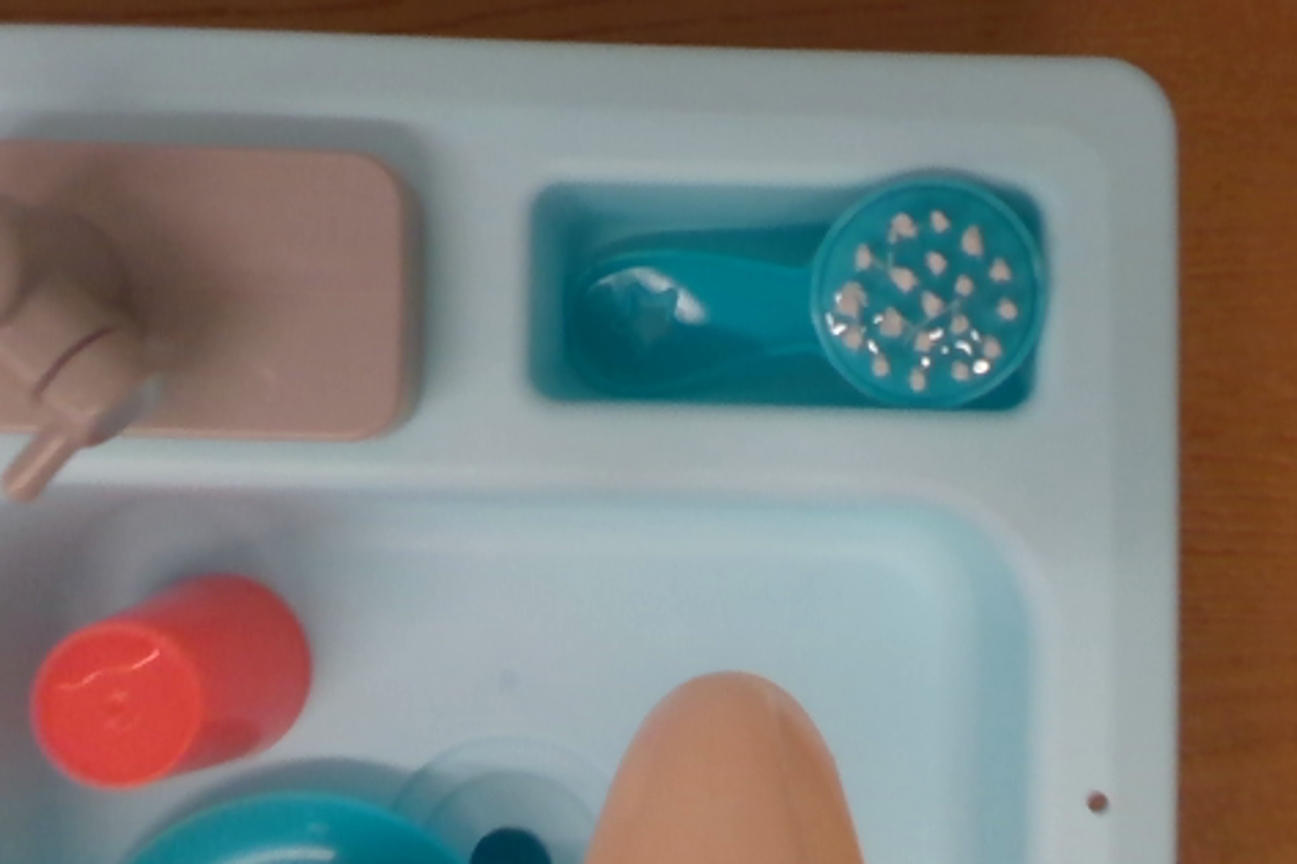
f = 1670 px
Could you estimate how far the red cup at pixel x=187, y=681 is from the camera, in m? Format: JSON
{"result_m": 0.307}
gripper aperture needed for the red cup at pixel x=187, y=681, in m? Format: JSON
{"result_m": 0.032}
